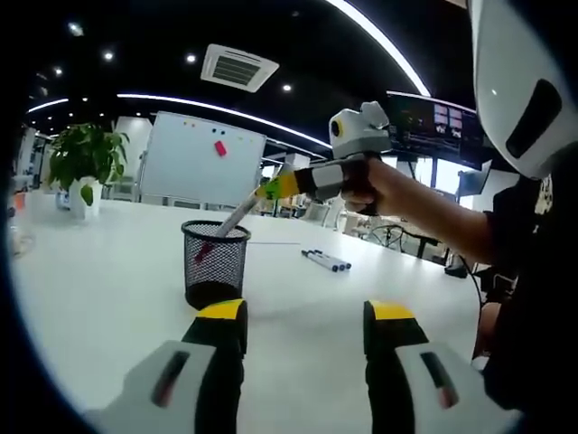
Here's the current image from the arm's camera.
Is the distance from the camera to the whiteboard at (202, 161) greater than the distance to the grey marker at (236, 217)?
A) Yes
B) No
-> A
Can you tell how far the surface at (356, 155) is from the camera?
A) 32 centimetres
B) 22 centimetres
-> B
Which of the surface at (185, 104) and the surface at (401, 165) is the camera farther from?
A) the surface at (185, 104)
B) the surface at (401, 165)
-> B
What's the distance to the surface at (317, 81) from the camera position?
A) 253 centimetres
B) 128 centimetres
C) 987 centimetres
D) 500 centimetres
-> A
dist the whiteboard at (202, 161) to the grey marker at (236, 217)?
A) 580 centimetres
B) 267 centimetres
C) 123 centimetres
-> C
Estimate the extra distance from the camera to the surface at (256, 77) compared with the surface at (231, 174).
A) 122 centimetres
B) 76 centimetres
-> B
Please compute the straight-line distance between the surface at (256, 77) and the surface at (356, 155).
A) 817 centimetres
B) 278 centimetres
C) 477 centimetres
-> B
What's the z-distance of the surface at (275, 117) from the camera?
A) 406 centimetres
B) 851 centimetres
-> A
